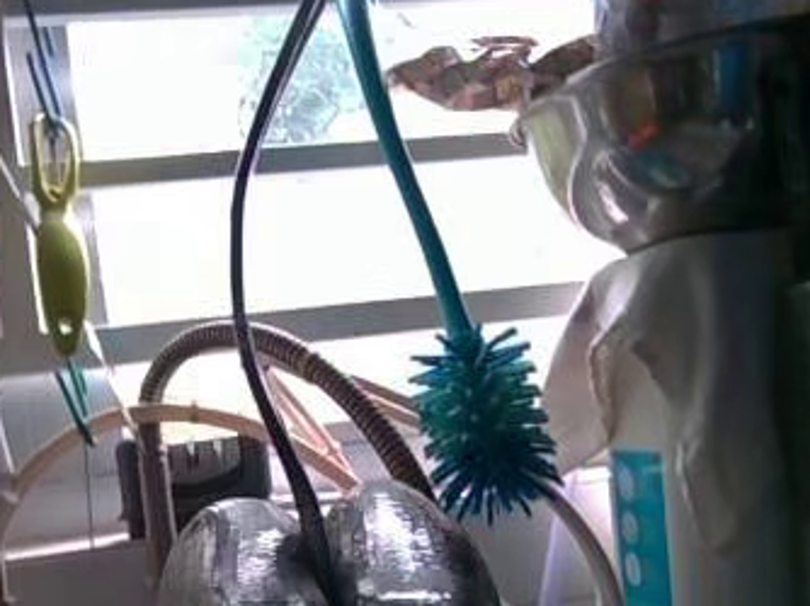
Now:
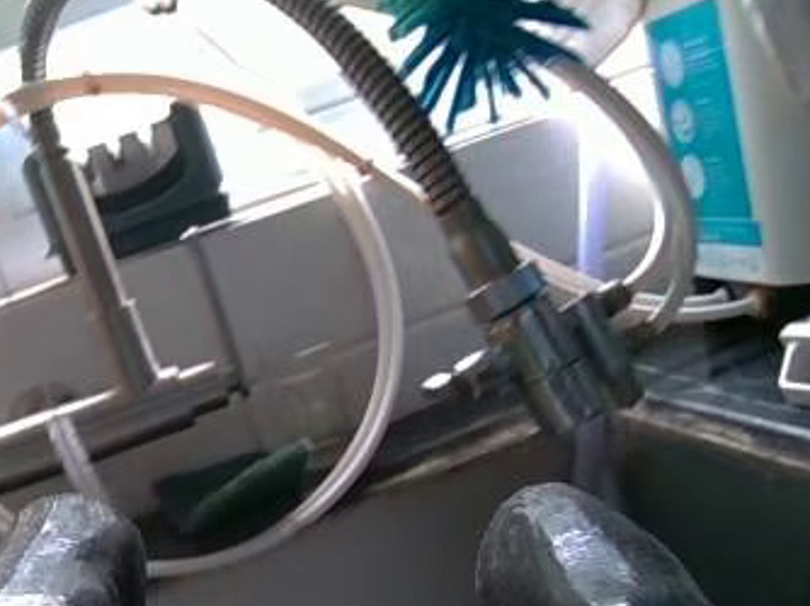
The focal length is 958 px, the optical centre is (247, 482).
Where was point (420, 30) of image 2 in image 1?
[448, 457]
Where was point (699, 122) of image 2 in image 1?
[641, 531]
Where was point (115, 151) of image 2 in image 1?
[192, 451]
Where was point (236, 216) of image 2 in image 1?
hidden
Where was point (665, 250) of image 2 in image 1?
out of view
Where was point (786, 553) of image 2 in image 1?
out of view
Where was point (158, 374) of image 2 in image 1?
out of view
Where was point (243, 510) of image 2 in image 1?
out of view
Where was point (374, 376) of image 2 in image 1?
out of view
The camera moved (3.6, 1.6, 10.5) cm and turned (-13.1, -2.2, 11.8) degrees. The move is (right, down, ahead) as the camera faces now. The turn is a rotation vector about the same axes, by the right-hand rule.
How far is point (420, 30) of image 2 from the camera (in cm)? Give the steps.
Match in image 1: (448, 457)
Lens distortion: small
Without the rotation = (448, 457) rotated by (13.1, 2.2, -11.8) degrees = (462, 186)
Parallax in y = 186 - 30 = 156 px
Pixels from centre = 186 - 482 = -296 px
Depth = (focal length * move down - pixels from centre * move ahead) / parallax = (958 * 1.6 - (-296) * 10.5) / 156 = (1532.8 - (-3108)) / 156 = 4640.8 / 156 = 29.7 cm
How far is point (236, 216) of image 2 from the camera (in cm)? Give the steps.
Match in image 1: hidden, so can't triangulate
Depth: about 46.6 cm
